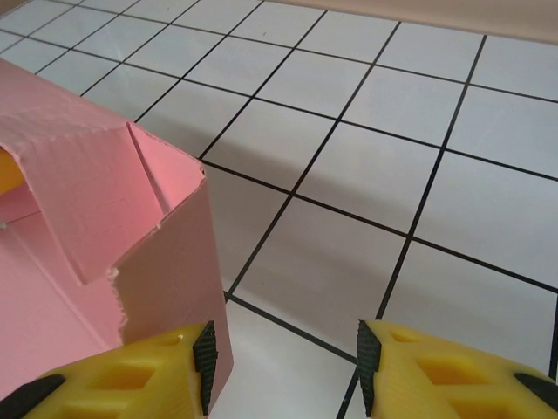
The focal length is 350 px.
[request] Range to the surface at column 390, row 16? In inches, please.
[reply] 17 in.
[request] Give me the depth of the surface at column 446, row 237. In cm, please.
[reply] 25 cm.
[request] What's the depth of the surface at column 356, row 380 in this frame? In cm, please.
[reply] 21 cm.
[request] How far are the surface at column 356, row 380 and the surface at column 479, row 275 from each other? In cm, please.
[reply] 11 cm.
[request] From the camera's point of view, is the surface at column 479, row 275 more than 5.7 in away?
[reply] Yes.
